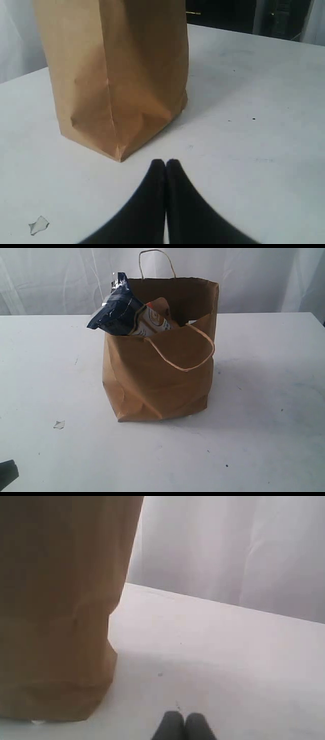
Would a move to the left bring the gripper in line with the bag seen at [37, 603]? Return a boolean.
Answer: true
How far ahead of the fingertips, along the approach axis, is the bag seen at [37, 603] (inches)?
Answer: 7.2 in
